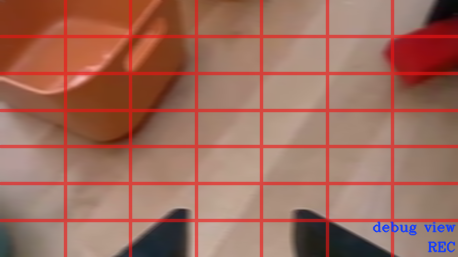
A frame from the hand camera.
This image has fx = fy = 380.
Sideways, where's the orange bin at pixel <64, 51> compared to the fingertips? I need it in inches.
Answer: 6.0 left
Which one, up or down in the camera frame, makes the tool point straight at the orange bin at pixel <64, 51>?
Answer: up
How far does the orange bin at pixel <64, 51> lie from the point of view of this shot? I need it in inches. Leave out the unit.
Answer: 14.8
